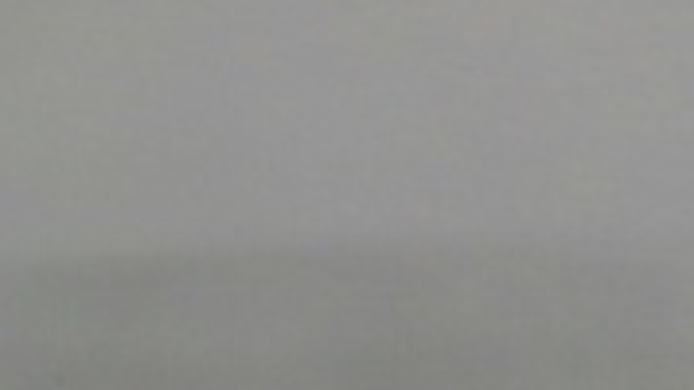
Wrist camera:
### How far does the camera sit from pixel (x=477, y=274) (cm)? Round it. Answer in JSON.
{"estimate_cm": 16}

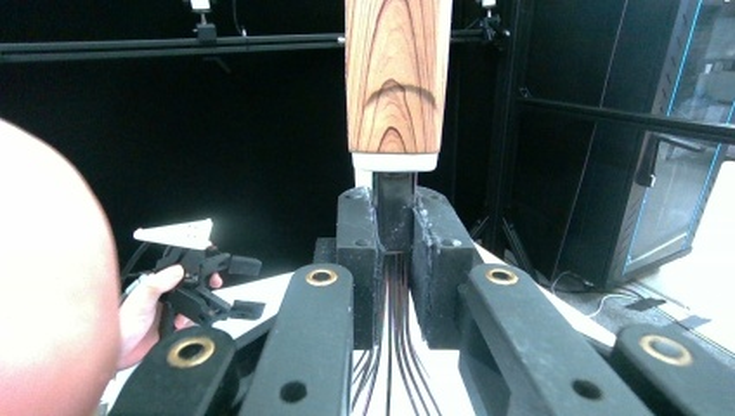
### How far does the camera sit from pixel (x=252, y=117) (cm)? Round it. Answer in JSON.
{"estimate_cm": 117}

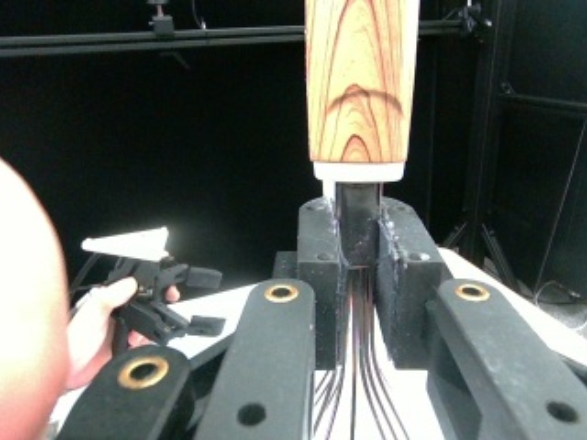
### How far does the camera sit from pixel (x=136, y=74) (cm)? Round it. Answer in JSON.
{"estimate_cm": 108}

